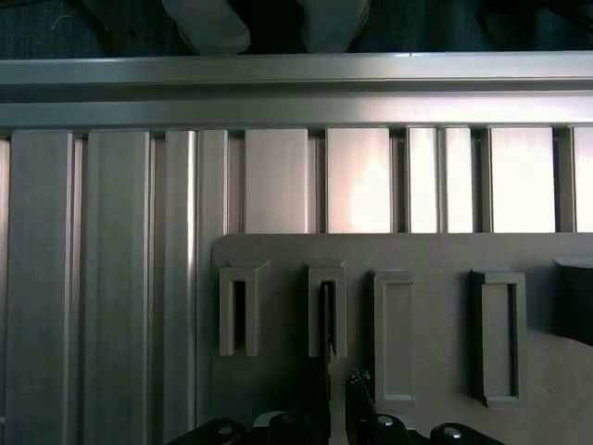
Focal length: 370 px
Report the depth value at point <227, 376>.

17.2 cm

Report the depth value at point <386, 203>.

17.7 cm

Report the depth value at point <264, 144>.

17.9 cm

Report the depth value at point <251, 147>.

17.9 cm

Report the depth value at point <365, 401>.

12.3 cm

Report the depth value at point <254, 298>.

14.9 cm

